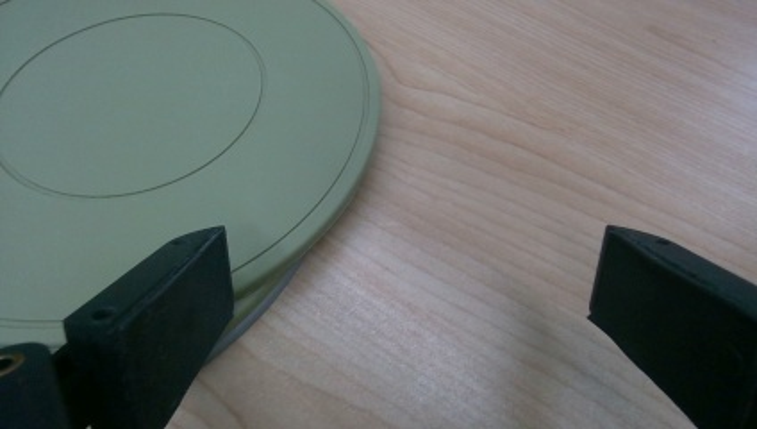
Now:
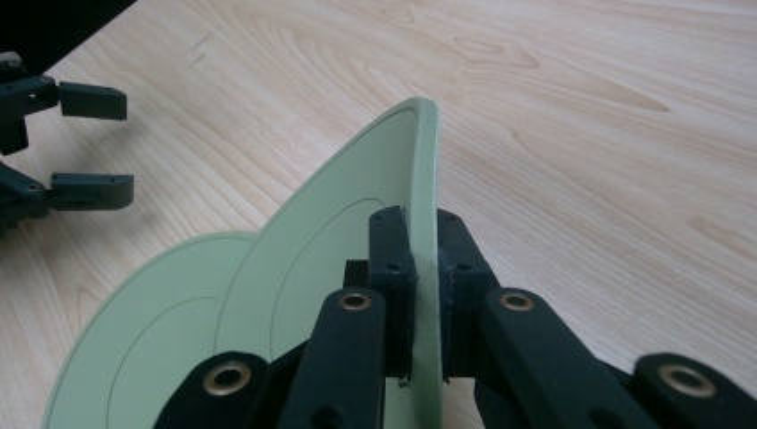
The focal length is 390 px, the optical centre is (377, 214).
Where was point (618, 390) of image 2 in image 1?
on the gripper
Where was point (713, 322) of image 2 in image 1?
[676, 93]
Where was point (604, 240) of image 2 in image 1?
[580, 36]
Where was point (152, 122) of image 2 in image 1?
out of view
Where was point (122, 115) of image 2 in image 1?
out of view
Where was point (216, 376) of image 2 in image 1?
on the gripper
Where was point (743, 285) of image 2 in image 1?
[693, 69]
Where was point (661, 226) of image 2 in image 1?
[624, 29]
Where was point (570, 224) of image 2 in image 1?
[548, 23]
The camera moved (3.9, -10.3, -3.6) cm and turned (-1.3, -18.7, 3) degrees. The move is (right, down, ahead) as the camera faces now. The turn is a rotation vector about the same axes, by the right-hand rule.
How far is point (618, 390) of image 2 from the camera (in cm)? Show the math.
Same point in image 1: it moves with the camera, so can't triangulate
Depth ≈ 5.0 cm
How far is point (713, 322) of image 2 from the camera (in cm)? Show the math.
Same point in image 1: (676, 93)
Lens distortion: small
Without the rotation = (676, 93) rotated by (1.3, 18.7, -3) degrees = (953, 3)
Parallax in y = 3 - 322 = -319 px
Pixels from centre = 3 - 214 = -211 px
Depth = (focal length * move down - pixels from centre * move ahead) / parallax = (390 * (-10.3) - (-211) * (-3.6)) / (-319) = (-4017 - 759.6) / (-319) = -4776.6 / (-319) = 15.0 cm
